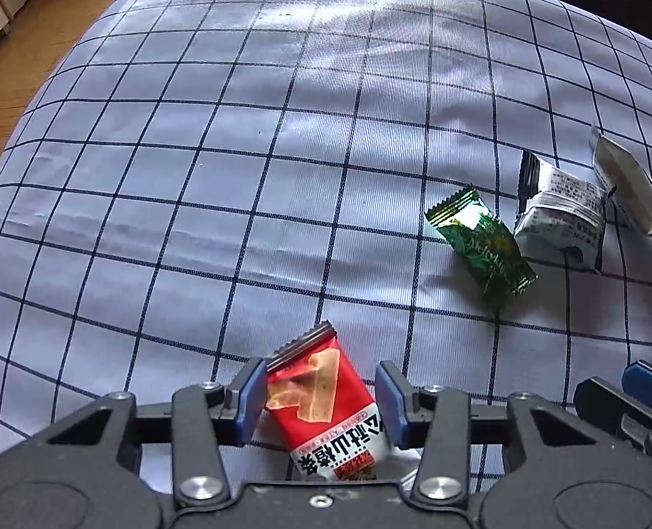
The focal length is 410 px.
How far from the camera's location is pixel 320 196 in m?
0.203

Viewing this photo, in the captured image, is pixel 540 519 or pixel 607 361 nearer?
pixel 540 519

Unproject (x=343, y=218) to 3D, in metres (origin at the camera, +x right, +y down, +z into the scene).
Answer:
(0.009, -0.023, 0.199)

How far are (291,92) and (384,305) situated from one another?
0.139 meters

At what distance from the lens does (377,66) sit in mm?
236

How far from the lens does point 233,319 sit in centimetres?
18.2

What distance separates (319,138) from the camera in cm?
21.7

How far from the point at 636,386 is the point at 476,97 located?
0.608ft

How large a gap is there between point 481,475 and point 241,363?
0.387ft

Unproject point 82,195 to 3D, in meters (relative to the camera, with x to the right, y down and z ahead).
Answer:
(-0.143, -0.042, 0.208)

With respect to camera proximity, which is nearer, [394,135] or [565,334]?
[565,334]

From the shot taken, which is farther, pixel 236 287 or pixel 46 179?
pixel 46 179

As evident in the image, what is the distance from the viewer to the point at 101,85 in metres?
0.240

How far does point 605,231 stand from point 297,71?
0.210 m

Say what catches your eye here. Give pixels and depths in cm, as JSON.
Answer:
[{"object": "red snack packet", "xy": [323, 408], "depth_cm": 14.3}, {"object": "worktop", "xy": [258, 159], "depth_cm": 21.3}]

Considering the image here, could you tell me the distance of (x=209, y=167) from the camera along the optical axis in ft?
0.693

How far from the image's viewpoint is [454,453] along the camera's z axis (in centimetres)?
6.9

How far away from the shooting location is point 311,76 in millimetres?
234
